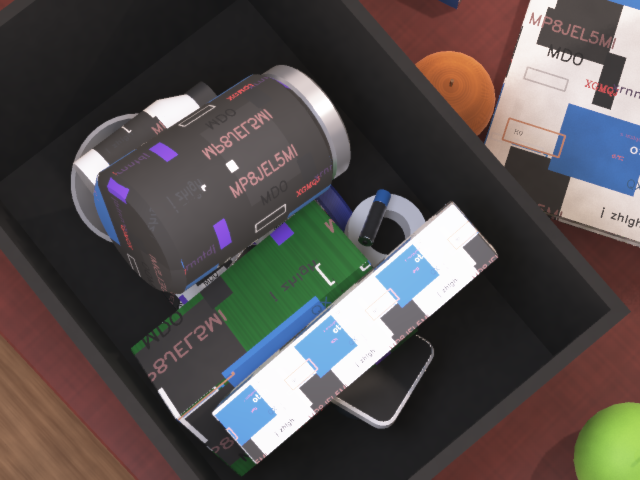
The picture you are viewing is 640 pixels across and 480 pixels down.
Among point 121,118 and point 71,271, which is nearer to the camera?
point 121,118

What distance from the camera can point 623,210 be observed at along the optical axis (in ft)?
3.315

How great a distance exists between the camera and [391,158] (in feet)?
3.318

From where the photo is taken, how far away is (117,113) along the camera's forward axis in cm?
104.4

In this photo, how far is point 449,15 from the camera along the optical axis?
3.477ft

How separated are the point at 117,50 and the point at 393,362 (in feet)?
0.986

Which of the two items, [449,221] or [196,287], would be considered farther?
[196,287]

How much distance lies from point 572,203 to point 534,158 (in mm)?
44

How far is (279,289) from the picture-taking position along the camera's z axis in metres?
0.855

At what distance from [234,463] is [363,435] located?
133 mm

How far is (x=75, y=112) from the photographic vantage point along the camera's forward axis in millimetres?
1024

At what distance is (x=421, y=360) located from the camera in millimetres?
913

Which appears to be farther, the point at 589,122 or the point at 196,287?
the point at 589,122

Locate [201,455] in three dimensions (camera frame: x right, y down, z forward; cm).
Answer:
(-8.5, 15.5, 98.1)

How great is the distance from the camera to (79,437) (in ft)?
5.322

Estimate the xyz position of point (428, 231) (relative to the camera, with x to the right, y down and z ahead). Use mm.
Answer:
(62, -5, 779)

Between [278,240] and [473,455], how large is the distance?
0.236 m
